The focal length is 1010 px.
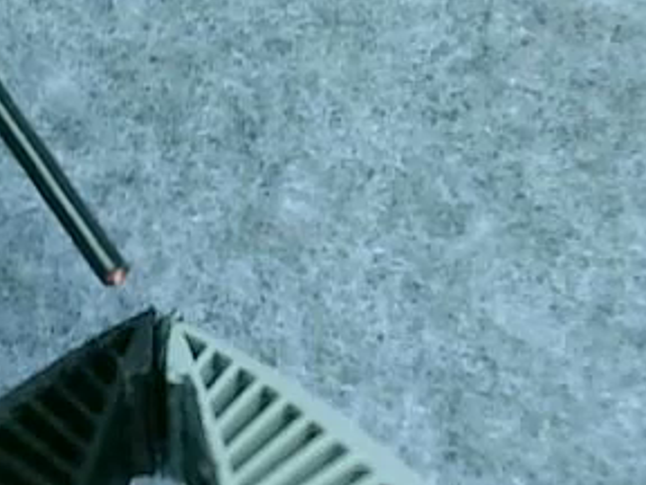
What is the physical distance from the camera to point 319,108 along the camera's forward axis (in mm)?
156

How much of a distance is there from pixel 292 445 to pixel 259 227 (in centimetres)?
5.3

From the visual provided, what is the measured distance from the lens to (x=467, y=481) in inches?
6.04

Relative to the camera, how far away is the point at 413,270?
15.5 centimetres

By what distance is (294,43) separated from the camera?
0.157 metres

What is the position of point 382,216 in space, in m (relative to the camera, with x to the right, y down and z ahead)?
(0.009, -0.004, 0.155)

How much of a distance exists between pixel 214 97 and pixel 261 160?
0.040 ft

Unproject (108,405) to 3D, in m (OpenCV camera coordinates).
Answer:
(-0.024, 0.018, 0.111)

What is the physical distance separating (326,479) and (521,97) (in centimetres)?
8.2

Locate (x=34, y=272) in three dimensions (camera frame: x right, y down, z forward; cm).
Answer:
(-4.3, 0.5, 14.9)

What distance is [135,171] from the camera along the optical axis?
0.151 meters

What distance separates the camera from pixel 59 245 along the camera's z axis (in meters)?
0.150

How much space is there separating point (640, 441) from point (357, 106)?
0.065 meters

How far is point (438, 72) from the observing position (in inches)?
6.25

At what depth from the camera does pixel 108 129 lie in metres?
0.152

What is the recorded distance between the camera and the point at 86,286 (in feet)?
0.491

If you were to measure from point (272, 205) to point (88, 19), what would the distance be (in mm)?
40
